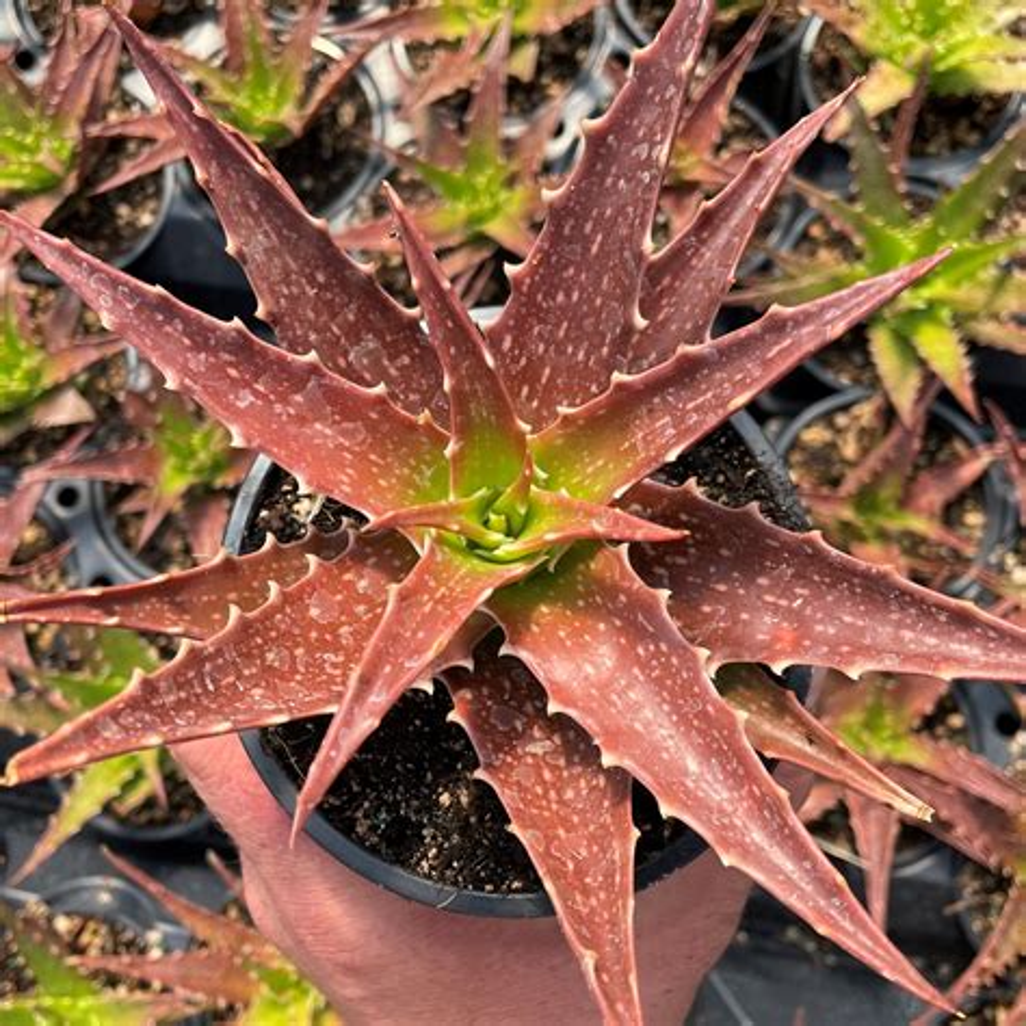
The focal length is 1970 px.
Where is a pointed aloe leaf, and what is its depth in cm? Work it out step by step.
Position in the image: (680, 734)
Edges: (537, 579), (931, 1003)
Size in pixels = √((931 − 537)² + (1003 − 579)²) = 579 px
Real size ≈ 9.3 cm
Distance = focal length × real size ÷ size in pixels = 1970 × 9.3 ÷ 579 = 31.6 cm
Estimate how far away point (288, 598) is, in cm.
32.7
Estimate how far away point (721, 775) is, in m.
0.313
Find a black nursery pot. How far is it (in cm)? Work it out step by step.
Position in the image: (524, 903)
Edges: (330, 851), (775, 457)
Size in pixels = √((775 − 330)² + (851 − 457)²) = 594 px
Real size ≈ 11.8 cm
Distance = focal length × real size ÷ size in pixels = 1970 × 11.8 ÷ 594 = 39.1 cm
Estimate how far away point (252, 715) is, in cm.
31.7
